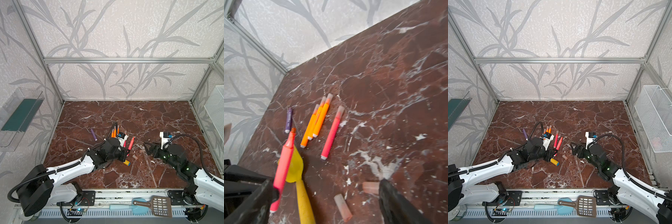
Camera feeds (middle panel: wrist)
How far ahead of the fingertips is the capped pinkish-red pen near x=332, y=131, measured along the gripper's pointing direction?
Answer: 194 millimeters
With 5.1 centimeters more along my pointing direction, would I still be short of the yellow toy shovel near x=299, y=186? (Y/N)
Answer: Y
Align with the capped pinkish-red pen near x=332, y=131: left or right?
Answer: right
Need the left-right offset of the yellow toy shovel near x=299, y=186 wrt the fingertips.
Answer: 53 millimeters left
